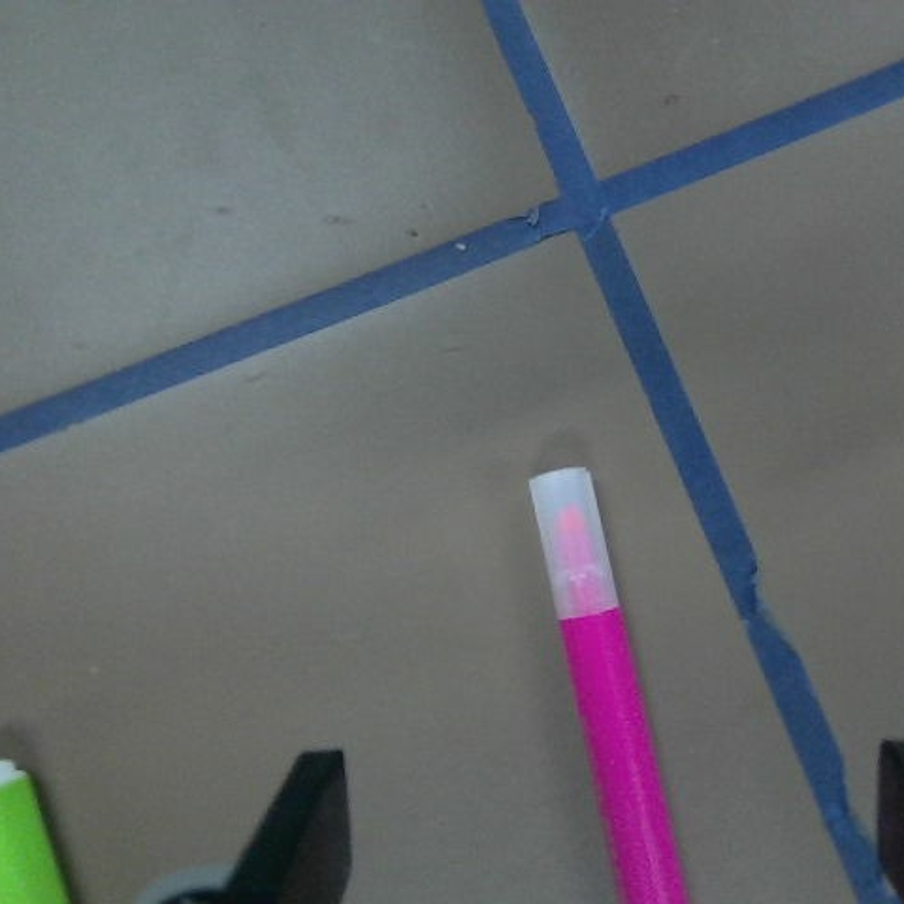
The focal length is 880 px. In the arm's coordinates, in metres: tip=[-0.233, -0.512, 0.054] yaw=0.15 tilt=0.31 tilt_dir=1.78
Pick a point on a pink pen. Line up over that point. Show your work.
Pink pen: at (633, 805)
Going straight down, the gripper lands at: (598, 738)
Error right in the picture ≈ 0.008 m
Error up in the picture ≈ -0.015 m
Picture right, in the arm's axes = (cos(yaw), sin(yaw)) = (cos(0.15), sin(0.15)) = (0.989, 0.149)
Picture up, in the arm's axes = (-sin(yaw), cos(yaw)) = (-0.149, 0.989)
Move = error right × picture right + error up × picture up = 0.008 × (0.989, 0.149) + (-0.015) × (-0.149, 0.989) = (0.010, -0.014) m
Target = tip + move = (-0.233, -0.512) + (0.010, -0.014) = (-0.223, -0.526) m
Distance to move = √(0.010² + (-0.014)²) = 0.017 m
Lined up before moving (within 0.02 m)? 0.017 < 0.02, so yes
